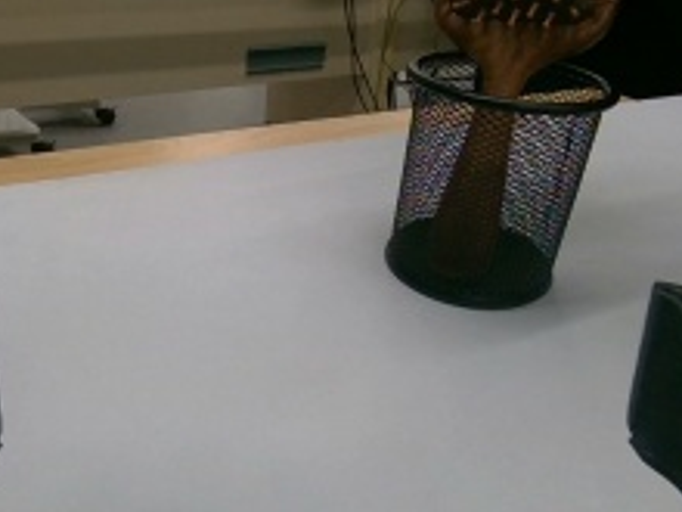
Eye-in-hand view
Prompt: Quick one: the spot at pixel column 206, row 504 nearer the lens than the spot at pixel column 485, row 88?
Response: yes

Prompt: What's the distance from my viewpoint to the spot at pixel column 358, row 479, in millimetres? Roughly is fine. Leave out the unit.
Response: 225

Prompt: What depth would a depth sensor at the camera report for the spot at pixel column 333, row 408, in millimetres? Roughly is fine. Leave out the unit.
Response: 253

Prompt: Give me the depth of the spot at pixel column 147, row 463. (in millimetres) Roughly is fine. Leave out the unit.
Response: 217

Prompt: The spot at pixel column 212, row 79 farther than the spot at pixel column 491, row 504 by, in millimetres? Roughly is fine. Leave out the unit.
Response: 1333

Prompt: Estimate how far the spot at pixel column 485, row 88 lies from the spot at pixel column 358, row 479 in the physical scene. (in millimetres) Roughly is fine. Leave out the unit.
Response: 206

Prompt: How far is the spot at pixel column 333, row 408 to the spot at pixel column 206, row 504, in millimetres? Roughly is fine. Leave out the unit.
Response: 64

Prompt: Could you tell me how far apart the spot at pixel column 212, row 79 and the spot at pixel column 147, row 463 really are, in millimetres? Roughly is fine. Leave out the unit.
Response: 1444

